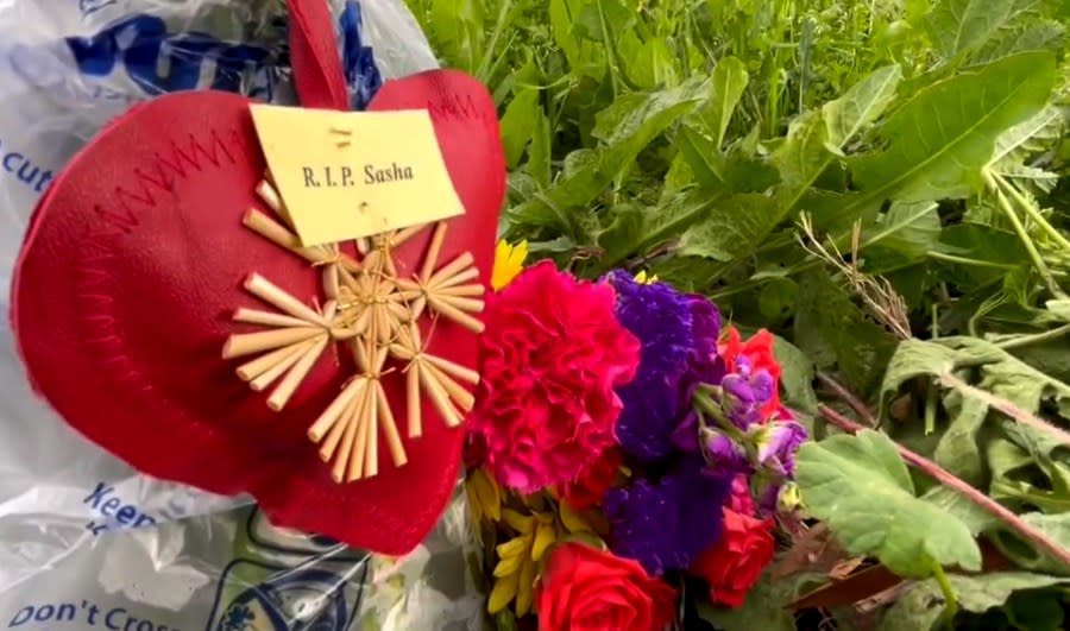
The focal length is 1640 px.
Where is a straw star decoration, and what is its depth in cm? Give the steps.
Pixel: (363, 334)
Endpoints: (249, 210), (448, 424)
Apparent span = √((448 - 249)² + (424 - 210)²) = 292 px
Real span ≈ 8.8 cm
Distance = focal length × real span / apparent span = 1640 × 8.8 / 292 = 49.4 cm
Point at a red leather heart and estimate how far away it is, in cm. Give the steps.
Pixel: (183, 292)
Endpoints: (37, 210), (461, 435)
Apparent span = √((461 - 37)² + (435 - 210)²) = 480 px
Real span ≈ 13.8 cm
Distance = focal length × real span / apparent span = 1640 × 13.8 / 480 = 47.1 cm
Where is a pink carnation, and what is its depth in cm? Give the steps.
Pixel: (551, 378)
Endpoints: (532, 492), (567, 273)
Apparent span = √((567 - 532)² + (492 - 273)²) = 222 px
Real span ≈ 7.6 cm
Distance = focal length × real span / apparent span = 1640 × 7.6 / 222 = 56.1 cm
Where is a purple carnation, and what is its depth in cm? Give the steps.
Pixel: (662, 360)
Endpoints: (648, 462), (669, 286)
Apparent span = √((669 - 648)² + (462 - 286)²) = 177 px
Real span ≈ 6.4 cm
Distance = focal length × real span / apparent span = 1640 × 6.4 / 177 = 59.3 cm
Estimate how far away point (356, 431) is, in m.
0.493
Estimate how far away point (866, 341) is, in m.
0.705
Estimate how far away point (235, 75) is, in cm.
52.3
